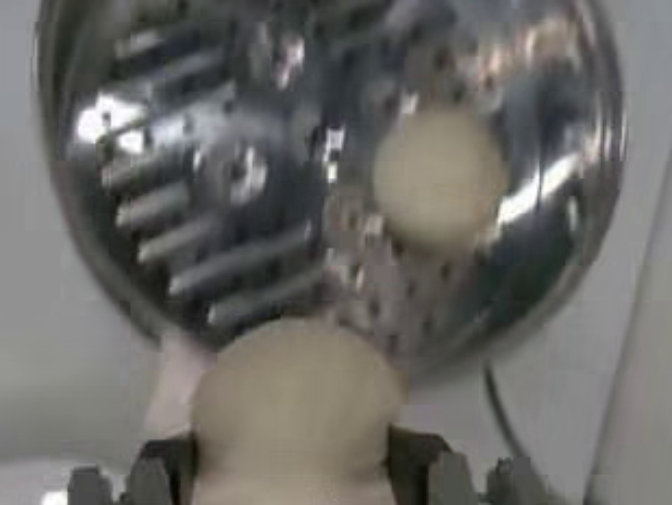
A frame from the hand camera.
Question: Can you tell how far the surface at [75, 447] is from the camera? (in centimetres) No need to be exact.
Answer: 49 centimetres.

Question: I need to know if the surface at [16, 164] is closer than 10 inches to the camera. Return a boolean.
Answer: False

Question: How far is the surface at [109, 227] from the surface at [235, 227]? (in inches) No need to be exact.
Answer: 3 inches.

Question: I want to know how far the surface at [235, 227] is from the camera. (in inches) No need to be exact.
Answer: 16 inches.

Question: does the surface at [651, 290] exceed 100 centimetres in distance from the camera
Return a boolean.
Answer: False

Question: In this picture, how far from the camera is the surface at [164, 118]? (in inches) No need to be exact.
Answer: 16 inches.

